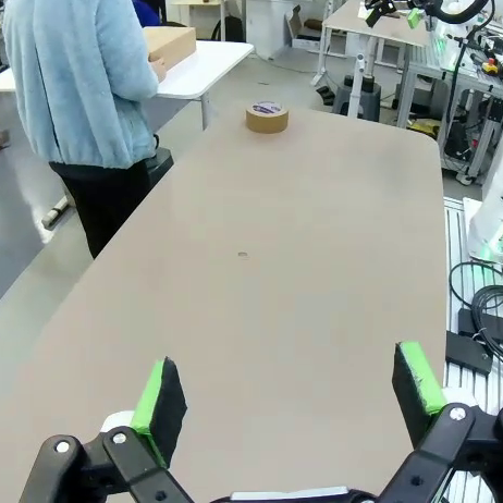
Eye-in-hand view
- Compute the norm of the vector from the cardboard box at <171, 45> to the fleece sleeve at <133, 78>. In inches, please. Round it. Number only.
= 22
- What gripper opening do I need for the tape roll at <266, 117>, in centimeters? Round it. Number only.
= 10
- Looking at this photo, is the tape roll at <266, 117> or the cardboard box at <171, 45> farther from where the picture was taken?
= cardboard box
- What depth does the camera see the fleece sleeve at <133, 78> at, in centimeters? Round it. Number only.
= 82
